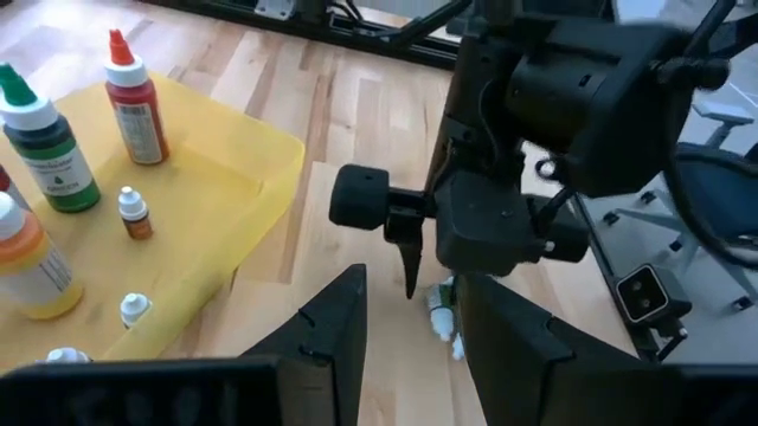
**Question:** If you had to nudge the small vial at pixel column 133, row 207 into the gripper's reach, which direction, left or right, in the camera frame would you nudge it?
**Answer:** Right.

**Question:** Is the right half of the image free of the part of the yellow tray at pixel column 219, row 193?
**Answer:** Yes.

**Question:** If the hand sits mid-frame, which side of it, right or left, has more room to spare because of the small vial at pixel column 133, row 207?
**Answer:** Right.

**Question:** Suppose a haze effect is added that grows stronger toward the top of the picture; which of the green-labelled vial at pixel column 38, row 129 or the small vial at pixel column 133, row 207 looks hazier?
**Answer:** The green-labelled vial.

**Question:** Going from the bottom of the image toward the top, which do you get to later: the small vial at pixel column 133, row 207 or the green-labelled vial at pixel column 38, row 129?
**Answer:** The green-labelled vial.

